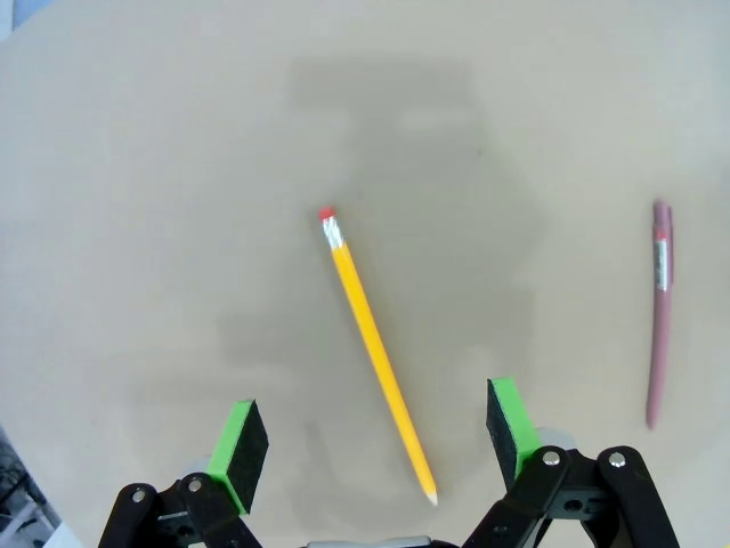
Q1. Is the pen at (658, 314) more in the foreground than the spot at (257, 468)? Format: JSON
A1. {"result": false}

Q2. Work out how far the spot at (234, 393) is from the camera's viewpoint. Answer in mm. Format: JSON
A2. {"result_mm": 217}

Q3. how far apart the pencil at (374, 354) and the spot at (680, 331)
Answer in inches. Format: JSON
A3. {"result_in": 7.2}

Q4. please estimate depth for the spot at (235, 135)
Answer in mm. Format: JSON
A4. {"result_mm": 178}

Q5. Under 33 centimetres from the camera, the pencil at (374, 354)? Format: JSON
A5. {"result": true}

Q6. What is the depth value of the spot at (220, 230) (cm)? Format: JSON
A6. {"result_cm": 19.2}

